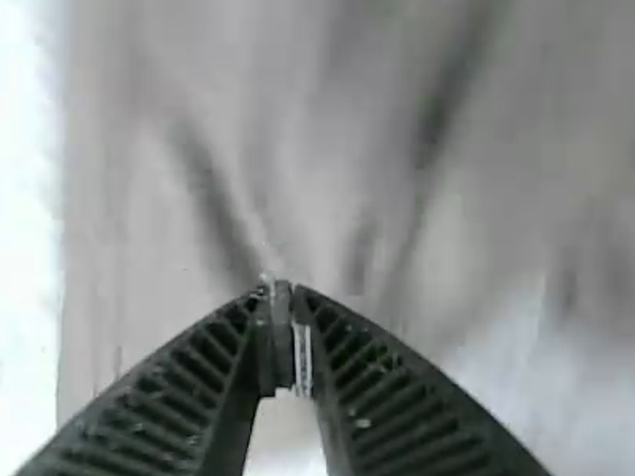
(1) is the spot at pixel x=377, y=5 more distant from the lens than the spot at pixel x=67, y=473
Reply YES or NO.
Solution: YES
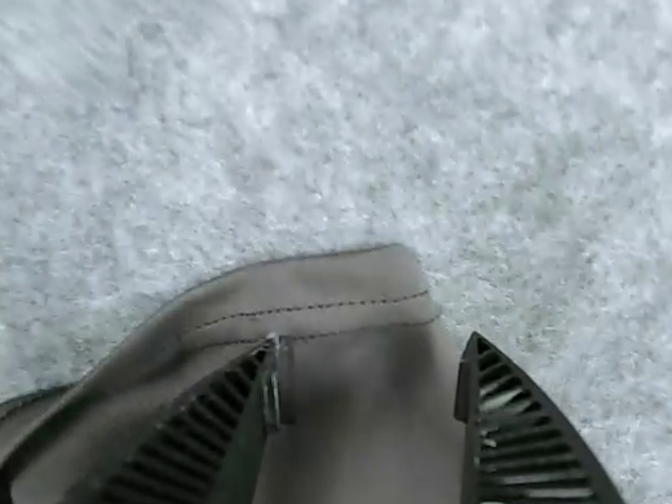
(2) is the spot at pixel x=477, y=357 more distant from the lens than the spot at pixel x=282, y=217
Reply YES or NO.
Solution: NO
